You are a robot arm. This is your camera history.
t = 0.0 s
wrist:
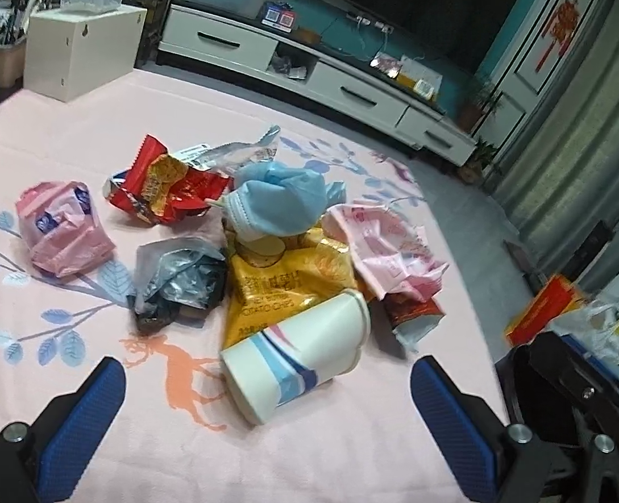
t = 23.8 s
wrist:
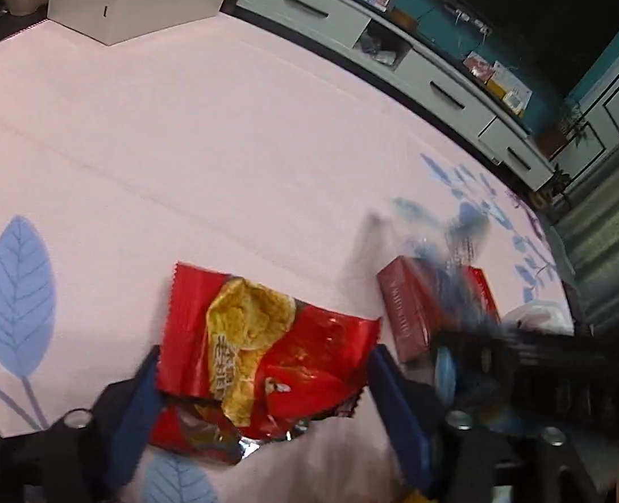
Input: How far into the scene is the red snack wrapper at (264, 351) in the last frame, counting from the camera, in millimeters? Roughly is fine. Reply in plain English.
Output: The estimated depth of the red snack wrapper at (264, 351) in the last frame from the camera is 110 millimetres.
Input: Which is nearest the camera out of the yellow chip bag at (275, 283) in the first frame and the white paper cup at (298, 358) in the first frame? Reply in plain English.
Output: Between the yellow chip bag at (275, 283) in the first frame and the white paper cup at (298, 358) in the first frame, the one closer to the camera is the white paper cup.
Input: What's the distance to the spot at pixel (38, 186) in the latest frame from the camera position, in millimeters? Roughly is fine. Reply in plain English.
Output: From where the picture was taken, the spot at pixel (38, 186) in the latest frame is about 129 millimetres away.
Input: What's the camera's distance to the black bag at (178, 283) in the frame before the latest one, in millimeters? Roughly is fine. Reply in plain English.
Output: The distance from the camera to the black bag at (178, 283) in the frame before the latest one comes out to 245 millimetres.
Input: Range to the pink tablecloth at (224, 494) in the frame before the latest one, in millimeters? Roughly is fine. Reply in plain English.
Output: The range from the camera to the pink tablecloth at (224, 494) in the frame before the latest one is 182 millimetres.
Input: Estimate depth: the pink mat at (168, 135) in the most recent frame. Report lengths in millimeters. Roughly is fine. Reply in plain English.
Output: Seen from the camera, the pink mat at (168, 135) in the most recent frame lies at a depth of 190 millimetres.
